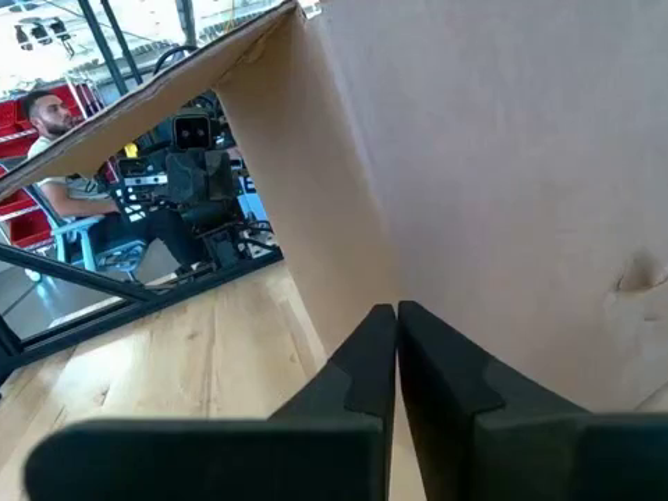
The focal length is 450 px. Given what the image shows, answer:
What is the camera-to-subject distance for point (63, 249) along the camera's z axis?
2.247m

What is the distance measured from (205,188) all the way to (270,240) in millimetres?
259

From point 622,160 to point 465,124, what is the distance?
96mm

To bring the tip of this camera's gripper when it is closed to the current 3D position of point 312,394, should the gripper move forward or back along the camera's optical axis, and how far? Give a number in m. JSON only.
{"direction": "back", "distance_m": 0.045}

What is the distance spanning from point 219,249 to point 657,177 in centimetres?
63.6

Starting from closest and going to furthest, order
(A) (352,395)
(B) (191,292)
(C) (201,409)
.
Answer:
(A) (352,395)
(C) (201,409)
(B) (191,292)

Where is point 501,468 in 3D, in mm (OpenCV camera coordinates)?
(18, 23, 47)

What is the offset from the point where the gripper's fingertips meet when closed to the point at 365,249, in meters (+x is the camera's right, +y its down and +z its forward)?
(-0.002, -0.019, 0.074)

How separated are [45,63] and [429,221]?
13.182ft

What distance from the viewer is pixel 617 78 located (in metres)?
0.194

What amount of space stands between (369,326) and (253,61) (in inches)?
5.56

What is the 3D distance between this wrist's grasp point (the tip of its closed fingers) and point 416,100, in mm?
86

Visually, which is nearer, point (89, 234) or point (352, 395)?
point (352, 395)

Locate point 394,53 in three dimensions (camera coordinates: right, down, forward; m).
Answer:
(0.020, -0.066, 0.150)

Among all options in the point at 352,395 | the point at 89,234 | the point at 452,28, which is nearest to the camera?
the point at 352,395

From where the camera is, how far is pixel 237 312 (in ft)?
2.059

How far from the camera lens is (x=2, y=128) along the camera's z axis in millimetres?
3434

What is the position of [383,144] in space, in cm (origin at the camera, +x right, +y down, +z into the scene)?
(1.7, -3.7, 15.5)

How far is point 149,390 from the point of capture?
0.508m

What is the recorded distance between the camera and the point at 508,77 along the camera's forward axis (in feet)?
0.563

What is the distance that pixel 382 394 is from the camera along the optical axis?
6.3 cm

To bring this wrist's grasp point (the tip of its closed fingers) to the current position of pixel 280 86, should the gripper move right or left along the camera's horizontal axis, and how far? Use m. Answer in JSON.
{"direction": "left", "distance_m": 0.036}

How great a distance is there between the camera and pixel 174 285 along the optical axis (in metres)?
0.763

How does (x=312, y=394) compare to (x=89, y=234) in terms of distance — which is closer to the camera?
(x=312, y=394)

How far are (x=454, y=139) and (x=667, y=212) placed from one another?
0.145 m

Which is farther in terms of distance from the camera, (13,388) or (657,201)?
(13,388)

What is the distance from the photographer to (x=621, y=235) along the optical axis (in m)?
0.222
